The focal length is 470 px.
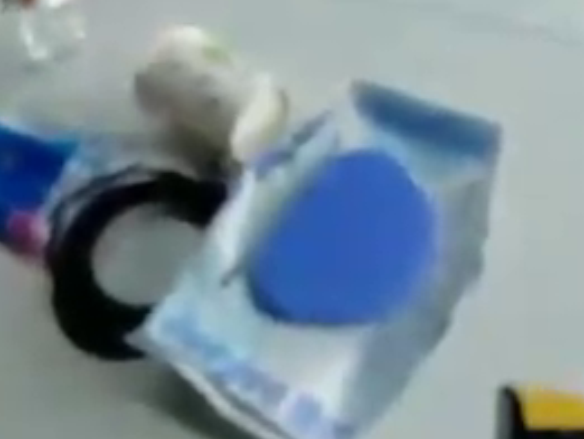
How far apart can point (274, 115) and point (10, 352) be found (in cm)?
20.7

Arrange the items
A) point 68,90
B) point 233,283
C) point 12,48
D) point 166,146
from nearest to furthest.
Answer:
1. point 233,283
2. point 166,146
3. point 68,90
4. point 12,48

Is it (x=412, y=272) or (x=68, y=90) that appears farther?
(x=68, y=90)

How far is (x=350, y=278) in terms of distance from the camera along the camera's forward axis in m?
0.215

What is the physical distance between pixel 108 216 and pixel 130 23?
0.285 meters

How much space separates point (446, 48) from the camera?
0.365 metres

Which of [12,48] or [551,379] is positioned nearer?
[551,379]

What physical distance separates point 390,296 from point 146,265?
12.9cm

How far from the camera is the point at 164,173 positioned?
27.1 cm

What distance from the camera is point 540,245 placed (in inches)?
9.41

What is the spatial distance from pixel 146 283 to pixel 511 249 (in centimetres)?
19.6

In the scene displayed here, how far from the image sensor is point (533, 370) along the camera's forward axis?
196 mm

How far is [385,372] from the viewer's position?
192 mm

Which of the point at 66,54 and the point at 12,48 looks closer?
the point at 66,54

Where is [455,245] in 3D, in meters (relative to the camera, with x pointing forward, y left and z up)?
(0.228, -0.082, -0.014)

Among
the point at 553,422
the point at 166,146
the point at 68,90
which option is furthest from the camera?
the point at 68,90

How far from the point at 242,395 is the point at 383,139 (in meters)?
0.169

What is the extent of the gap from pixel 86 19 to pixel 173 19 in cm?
12.3

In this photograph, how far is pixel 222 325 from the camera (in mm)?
198

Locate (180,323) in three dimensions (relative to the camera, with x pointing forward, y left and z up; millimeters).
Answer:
(190, 45, -44)

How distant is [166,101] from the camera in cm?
27.7

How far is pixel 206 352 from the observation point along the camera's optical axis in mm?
182

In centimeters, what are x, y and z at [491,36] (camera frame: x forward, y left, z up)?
(37.4, -18.2, 15.5)
